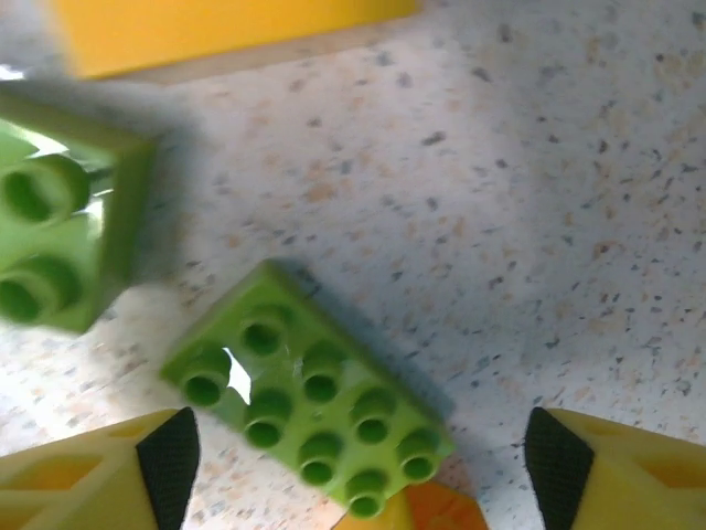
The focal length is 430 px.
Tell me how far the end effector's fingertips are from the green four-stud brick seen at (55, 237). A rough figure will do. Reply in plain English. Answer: 67mm, roughly.
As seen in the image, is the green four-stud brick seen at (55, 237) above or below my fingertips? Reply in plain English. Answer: In the image, the green four-stud brick seen at (55, 237) is above the fingertips.
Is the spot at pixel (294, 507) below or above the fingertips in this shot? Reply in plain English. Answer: The spot at pixel (294, 507) appears below the fingertips in the shot.
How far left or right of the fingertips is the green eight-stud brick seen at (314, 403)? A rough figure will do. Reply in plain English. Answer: That's 9mm to the left.
